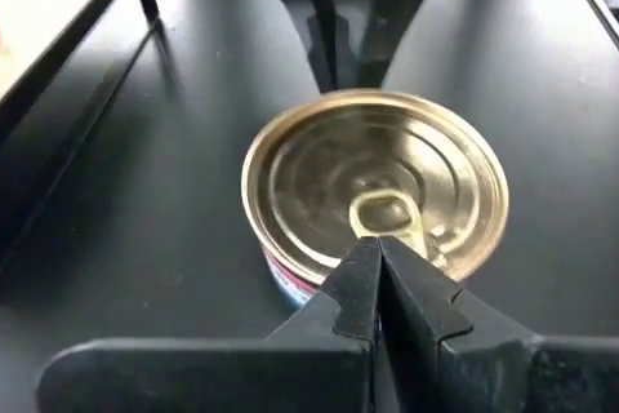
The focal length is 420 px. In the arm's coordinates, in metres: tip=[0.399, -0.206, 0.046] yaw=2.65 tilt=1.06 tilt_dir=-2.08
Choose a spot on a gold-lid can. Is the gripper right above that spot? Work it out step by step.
Gold-lid can: pixel (377, 187)
Going straight down, the gripper lands at: (365, 337)
Offset right in the picture ~ 0.000 m
Offset up in the picture ~ 0.031 m
Picture right, in the arm's axes = (cos(yaw), sin(yaw)) = (cos(2.65), sin(2.65)) = (-0.882, 0.472)
Picture up, in the arm's axes = (-sin(yaw), cos(yaw)) = (-0.472, -0.882)
Move = offset right * picture right + offset up * picture up = 0.000 * (-0.882, 0.472) + 0.031 * (-0.472, -0.882) = (-0.015, -0.027) m
New position = tip + move = (0.399, -0.206) + (-0.015, -0.027) = (0.384, -0.233) m
Distance to move = sqrt((-0.015)**2 + (-0.027)**2) = 0.031 m
Lined up (within 0.02 m)? 0.031 >= 0.02, so no
